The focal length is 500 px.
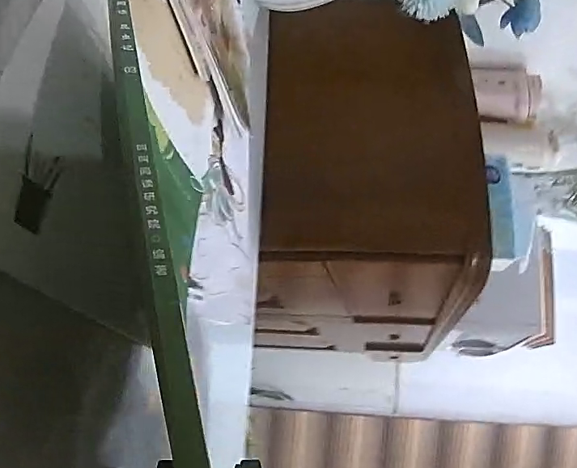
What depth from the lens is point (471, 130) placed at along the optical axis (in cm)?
50.8

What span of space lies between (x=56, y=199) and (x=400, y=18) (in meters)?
0.52

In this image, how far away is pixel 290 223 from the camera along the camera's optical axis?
524mm

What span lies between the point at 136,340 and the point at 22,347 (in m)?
0.08

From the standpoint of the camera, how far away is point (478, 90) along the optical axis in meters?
0.72

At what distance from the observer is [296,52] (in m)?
0.59

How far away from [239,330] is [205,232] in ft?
0.41

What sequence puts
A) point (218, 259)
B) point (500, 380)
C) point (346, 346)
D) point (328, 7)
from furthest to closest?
point (500, 380)
point (346, 346)
point (328, 7)
point (218, 259)

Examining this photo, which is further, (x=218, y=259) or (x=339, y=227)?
(x=339, y=227)

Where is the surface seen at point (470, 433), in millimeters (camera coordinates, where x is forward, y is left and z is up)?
(1544, -654, -649)

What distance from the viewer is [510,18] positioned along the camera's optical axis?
1.671 ft

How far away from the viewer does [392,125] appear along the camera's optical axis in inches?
20.90

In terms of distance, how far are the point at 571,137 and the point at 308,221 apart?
26.55 inches

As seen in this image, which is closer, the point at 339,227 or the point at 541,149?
the point at 339,227

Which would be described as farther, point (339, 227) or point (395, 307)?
point (395, 307)

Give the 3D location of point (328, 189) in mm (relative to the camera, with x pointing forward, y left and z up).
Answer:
(526, -42, 48)

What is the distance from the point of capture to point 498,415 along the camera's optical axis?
1.54 metres

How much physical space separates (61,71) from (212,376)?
0.785 feet

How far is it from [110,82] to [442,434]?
1.66m

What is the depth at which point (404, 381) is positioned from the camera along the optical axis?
65.11 inches

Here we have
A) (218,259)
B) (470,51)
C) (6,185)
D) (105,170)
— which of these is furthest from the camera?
(470,51)

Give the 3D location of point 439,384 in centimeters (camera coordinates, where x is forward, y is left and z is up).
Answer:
(162.0, -53.9, -49.5)

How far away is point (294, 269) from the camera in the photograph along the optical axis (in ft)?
1.85
